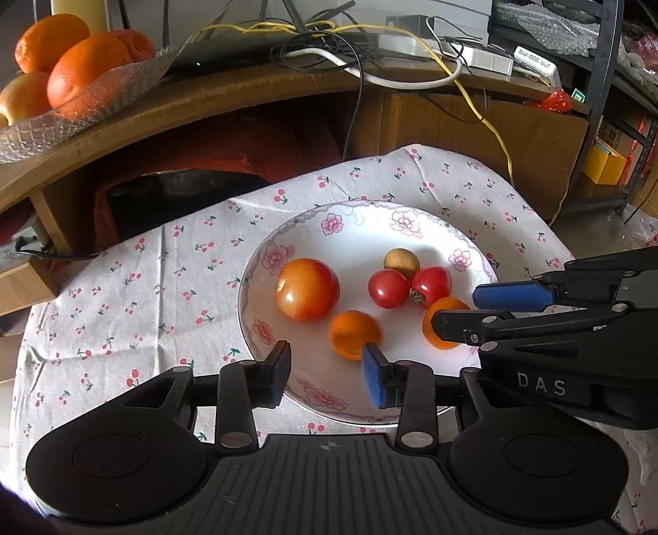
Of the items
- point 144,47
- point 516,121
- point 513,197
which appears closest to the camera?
point 144,47

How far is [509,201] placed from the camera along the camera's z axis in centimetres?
30.4

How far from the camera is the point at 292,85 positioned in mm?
240

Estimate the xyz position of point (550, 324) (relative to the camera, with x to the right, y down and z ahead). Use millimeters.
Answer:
(85, 18, 95)

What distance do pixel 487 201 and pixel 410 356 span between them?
0.705ft

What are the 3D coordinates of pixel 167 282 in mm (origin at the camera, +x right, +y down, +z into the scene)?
(-143, 5, 249)

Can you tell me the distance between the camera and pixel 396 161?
31.5 centimetres

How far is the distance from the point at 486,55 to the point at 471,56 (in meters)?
0.035

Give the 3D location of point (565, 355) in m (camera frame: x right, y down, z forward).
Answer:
(0.080, 0.026, 0.078)

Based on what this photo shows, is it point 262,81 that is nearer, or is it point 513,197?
point 262,81

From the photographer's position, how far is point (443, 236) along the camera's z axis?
239 mm

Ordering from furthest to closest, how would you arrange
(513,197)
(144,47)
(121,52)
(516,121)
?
(516,121)
(513,197)
(144,47)
(121,52)

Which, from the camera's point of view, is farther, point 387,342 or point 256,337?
point 387,342

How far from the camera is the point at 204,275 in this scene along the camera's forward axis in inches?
9.98

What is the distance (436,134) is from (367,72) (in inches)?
4.80

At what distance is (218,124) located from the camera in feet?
1.124

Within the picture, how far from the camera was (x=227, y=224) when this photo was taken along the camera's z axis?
11.55 inches

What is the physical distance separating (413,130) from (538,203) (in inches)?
12.70

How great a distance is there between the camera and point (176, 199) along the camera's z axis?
1.158 feet

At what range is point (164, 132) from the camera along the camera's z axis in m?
0.336

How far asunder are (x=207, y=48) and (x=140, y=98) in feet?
0.438

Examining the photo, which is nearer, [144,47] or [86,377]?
[86,377]

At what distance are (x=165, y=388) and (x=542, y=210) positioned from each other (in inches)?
24.87
